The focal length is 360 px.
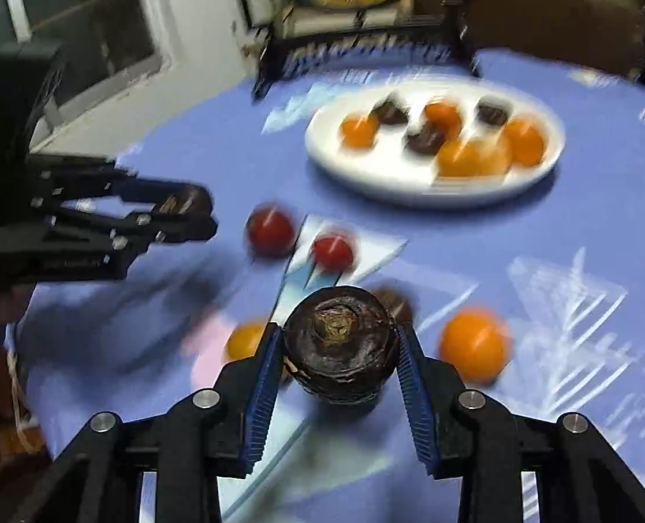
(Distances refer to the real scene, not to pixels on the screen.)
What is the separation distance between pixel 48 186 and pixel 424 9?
1389 mm

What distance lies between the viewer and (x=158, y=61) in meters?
1.24

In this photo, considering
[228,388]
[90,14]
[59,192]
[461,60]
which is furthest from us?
[90,14]

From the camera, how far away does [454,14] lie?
47.2 centimetres

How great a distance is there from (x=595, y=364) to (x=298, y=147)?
0.35 meters

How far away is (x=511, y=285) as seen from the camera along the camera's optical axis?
206mm

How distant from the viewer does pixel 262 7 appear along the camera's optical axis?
4.467ft

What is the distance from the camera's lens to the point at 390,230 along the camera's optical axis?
265 mm

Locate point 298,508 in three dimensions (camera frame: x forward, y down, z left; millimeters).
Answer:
(137, 116, 13)

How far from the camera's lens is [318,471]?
0.495 ft

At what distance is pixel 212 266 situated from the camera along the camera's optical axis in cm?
27.3

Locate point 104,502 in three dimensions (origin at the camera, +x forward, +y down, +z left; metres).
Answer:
(0.046, 0.046, 0.042)

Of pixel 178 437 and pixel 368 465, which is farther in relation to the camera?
pixel 368 465

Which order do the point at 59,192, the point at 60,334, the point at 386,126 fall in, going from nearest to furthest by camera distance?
the point at 59,192 < the point at 60,334 < the point at 386,126

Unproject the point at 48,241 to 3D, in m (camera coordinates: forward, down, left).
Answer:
(0.124, -0.007, 0.123)

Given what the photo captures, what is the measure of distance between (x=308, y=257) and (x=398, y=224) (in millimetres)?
74

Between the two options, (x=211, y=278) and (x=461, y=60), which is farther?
(x=461, y=60)

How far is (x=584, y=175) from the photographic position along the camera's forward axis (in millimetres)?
264

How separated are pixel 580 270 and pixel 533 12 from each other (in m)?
1.16

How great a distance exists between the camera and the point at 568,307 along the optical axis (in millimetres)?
182

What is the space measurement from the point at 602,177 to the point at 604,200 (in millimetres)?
40

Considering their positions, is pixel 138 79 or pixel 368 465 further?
pixel 138 79

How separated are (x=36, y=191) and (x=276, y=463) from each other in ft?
0.64
